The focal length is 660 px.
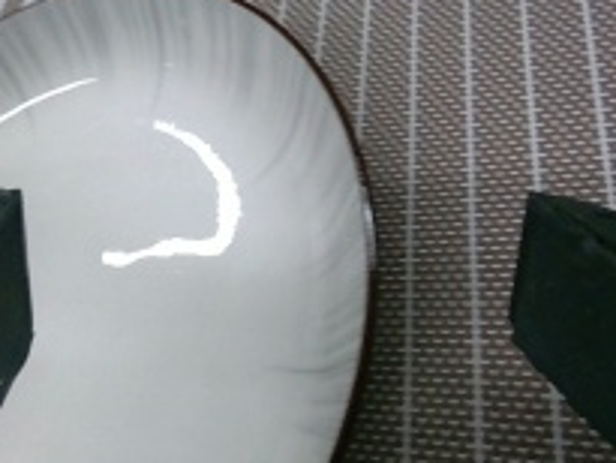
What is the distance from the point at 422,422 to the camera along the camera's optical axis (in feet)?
0.426

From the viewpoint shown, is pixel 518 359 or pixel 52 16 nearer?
pixel 518 359

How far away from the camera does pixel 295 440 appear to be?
135mm

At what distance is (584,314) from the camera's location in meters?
0.079

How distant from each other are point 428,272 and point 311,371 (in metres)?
0.032

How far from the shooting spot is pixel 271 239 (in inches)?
5.90

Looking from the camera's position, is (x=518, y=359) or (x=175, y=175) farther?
(x=175, y=175)

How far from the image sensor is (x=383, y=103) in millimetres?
163

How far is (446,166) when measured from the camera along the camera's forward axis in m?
0.150

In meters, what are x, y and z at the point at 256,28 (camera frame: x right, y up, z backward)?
(-0.012, 0.046, -0.146)

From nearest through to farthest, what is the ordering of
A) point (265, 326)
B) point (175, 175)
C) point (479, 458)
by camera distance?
point (479, 458), point (265, 326), point (175, 175)

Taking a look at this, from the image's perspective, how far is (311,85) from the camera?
0.439 ft

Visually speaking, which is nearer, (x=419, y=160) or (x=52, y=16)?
(x=419, y=160)

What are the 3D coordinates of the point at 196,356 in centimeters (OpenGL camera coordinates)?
(-2.6, -2.9, -15.1)

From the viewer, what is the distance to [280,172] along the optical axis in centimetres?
14.9

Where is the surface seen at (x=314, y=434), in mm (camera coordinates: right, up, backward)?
(1, -40, -133)

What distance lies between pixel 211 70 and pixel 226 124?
0.049 ft

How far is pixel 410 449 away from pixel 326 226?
45 mm

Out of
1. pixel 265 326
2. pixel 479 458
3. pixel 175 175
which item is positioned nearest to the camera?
pixel 479 458

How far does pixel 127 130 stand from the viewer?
7.17 inches

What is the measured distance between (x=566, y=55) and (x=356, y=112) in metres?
0.048

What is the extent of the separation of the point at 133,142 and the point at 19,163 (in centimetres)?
4.2

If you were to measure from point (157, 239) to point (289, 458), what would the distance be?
6.5 cm
